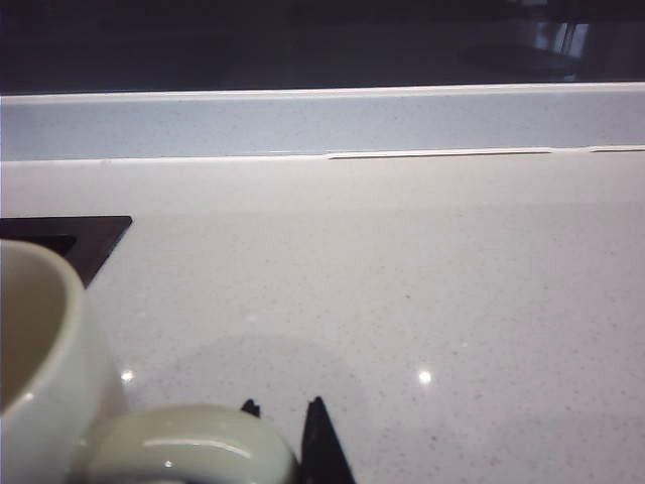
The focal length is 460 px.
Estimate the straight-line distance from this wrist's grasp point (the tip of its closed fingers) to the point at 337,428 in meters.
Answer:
0.085

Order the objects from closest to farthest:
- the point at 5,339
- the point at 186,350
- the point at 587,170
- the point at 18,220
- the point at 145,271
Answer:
the point at 5,339
the point at 186,350
the point at 145,271
the point at 18,220
the point at 587,170

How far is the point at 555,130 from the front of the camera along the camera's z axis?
0.395m

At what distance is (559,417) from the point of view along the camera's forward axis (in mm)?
175

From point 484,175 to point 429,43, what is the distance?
11.9 cm

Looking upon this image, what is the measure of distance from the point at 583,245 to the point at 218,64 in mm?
304

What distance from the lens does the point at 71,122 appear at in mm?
382

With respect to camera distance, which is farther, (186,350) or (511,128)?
(511,128)

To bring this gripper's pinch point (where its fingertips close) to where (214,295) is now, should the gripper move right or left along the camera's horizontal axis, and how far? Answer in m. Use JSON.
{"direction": "left", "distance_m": 0.051}

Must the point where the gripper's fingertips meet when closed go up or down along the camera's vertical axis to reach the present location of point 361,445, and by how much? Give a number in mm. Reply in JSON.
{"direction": "down", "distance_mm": 37}

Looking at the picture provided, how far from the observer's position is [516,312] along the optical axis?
0.226 m

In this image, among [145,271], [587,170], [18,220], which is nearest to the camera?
[145,271]

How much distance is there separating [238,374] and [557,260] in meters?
0.187

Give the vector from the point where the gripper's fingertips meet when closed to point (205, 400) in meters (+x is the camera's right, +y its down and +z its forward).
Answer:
(-0.040, 0.027, 0.088)

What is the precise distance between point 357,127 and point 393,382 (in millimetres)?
253

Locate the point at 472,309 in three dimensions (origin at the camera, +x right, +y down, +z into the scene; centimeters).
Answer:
(7.2, 3.4, 22.9)

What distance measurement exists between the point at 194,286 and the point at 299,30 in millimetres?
235

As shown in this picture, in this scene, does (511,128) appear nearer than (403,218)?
No

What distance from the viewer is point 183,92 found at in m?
0.383

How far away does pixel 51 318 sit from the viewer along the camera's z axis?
10.8 cm

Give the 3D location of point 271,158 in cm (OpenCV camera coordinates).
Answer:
(-4.9, -7.1, 39.8)

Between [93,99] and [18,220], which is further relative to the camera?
[93,99]

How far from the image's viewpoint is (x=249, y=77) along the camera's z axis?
1.270ft

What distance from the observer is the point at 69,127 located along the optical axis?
1.258ft

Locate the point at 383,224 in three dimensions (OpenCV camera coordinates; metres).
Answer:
(0.036, -0.011, 0.301)

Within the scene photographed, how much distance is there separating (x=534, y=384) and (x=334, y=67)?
0.295 m

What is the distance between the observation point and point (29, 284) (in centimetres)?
10.9
